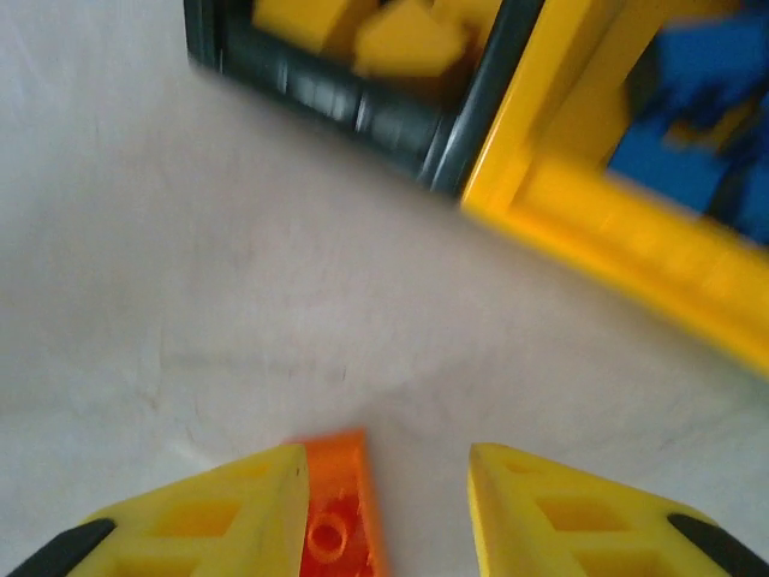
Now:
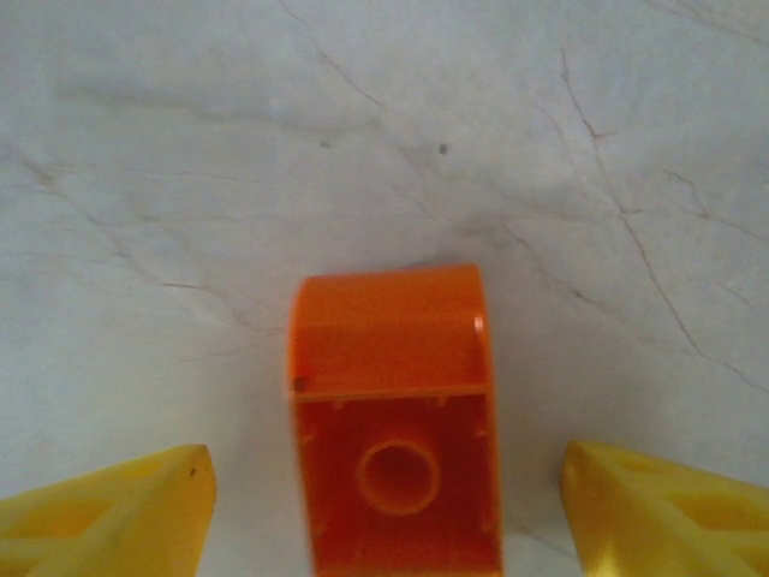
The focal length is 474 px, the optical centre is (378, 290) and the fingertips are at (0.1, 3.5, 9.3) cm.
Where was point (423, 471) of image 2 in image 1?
[336, 535]
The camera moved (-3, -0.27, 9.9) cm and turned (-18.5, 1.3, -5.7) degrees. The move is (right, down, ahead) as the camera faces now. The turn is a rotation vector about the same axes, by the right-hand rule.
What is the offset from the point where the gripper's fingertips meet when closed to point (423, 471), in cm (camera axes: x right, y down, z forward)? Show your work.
Match in image 1: (336, 535)
Lens distortion: small
With the camera's turn undone = (336, 535) rotated by (18.5, -1.3, 5.7) degrees = (315, 359)
Disparity in y = 359 - 471 = -112 px
Pixels from centre = 359 - 290 = 69 px
Depth = (focal length * move down - pixels from centre * move ahead) / disparity = (474 * (-0.27) - 69 * 9.9) / (-112) = (-127.98 - 683.1) / (-112) = -811.08 / (-112) = 7.2 cm
Right of the camera = (x - centre x) * depth / focal length = (423 - 378) * 7.2 / 474 = 0.7 cm
Down from the camera = (y - centre y) * depth / focal length = (471 - 290) * 7.2 / 474 = 2.7 cm
From the fingertips = (right, down, depth) - fingertips = (0.7, 2.7, 7.2) - (0.1, 3.5, 9.3) = (0.6, -0.8, -2.1) cm
Between the fingers? maybe
